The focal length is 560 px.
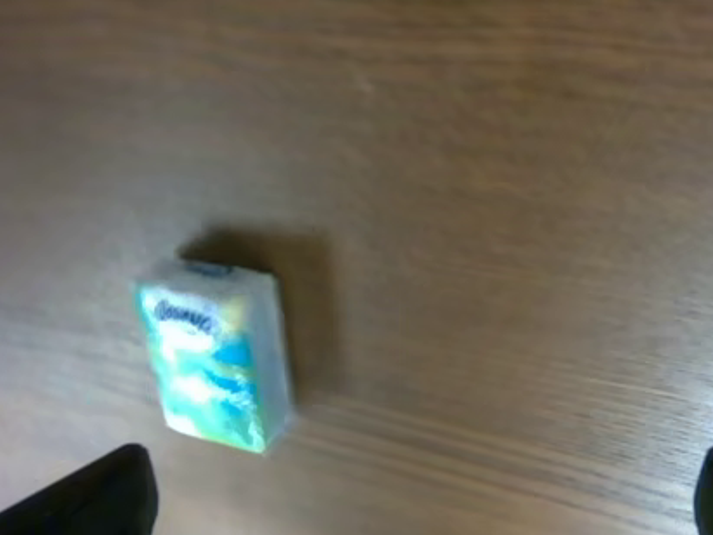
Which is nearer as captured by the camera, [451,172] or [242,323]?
[451,172]

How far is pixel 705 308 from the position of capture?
17.3cm

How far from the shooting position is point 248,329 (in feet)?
0.71

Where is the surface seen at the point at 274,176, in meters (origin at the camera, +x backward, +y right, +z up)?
(-0.213, -0.029, 0.034)

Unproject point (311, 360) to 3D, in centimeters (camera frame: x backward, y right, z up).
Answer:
(-24.4, -1.8, -4.0)

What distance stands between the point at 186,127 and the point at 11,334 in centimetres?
17.1

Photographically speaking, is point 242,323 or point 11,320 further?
point 11,320

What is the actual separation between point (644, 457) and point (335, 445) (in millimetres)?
132

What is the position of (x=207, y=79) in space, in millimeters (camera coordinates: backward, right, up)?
(-207, -52, 67)

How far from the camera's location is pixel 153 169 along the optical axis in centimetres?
23.2

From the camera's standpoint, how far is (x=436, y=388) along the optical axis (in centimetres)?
22.7

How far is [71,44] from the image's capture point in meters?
0.22

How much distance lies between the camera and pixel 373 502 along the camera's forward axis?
0.880ft

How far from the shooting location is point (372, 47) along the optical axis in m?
0.18

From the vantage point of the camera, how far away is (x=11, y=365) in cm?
32.3

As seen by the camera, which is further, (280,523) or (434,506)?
(280,523)

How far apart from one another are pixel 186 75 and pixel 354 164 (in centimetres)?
6.9

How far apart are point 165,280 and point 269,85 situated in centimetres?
8.6

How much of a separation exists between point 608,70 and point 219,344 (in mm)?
164

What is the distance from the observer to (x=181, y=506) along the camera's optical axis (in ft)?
1.06

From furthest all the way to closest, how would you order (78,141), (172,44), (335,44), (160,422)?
(160,422) → (78,141) → (172,44) → (335,44)

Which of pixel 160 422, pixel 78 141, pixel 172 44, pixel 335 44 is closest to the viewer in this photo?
pixel 335 44

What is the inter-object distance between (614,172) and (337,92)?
0.09 metres
